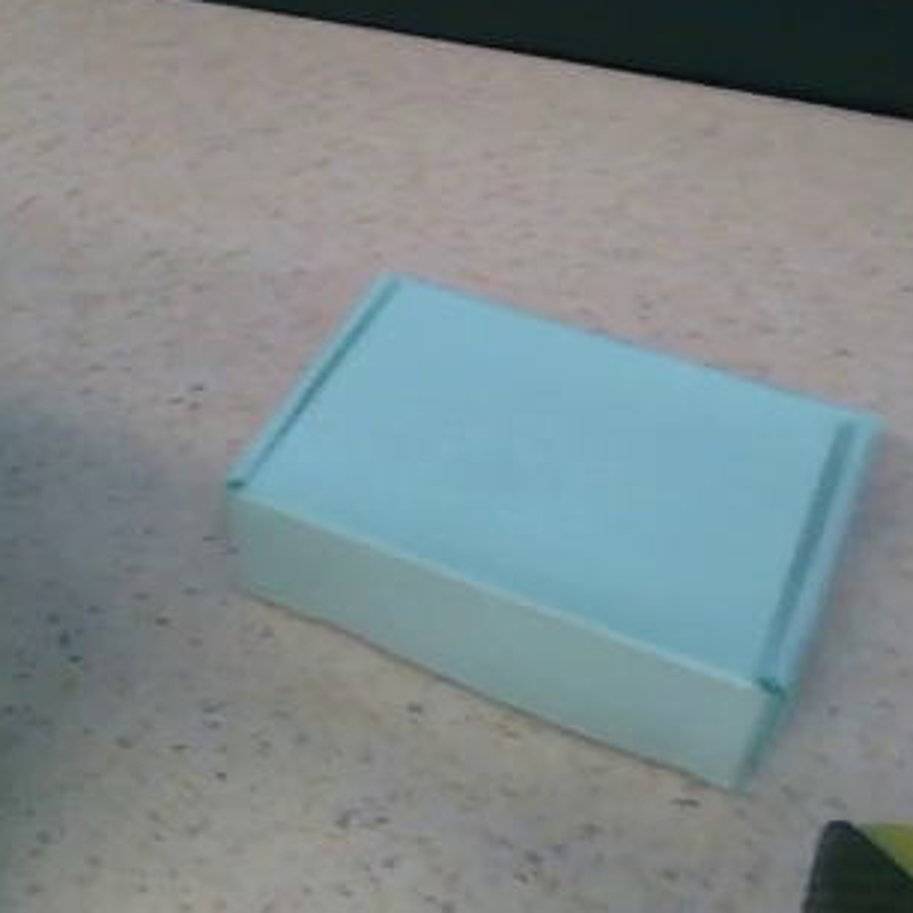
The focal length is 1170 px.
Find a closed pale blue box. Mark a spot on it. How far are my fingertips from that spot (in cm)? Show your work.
Where the fingertips would meet: at (391, 884), depth ≈ 9.3 cm
Closed pale blue box: at (550, 517), depth ≈ 30.6 cm
Forward = object depth − fingertip depth = 30.6 − 9.3 = 21.3 cm
Right of the fingertips ≈ 4.5 cm
Down from the fingertips ≈ -1.7 cm
Total distance = √(forward² + right² + down²) = √(21.3² + 4.5² + (-1.7)²) = 21.8 cm
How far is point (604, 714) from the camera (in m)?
0.30
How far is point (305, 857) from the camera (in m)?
0.29
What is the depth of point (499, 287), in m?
0.43
